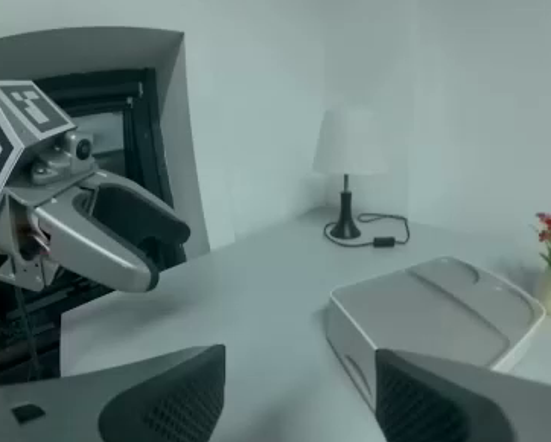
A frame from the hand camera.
From where this photo was taken, how far away is the box at 429,308? 23.6 centimeters.
Give me the depth of the spot at pixel 244,115. 69.1 centimeters.
Please identify which of the spot at pixel 337,72 and the spot at pixel 500,288 is nearest the camera. The spot at pixel 500,288.
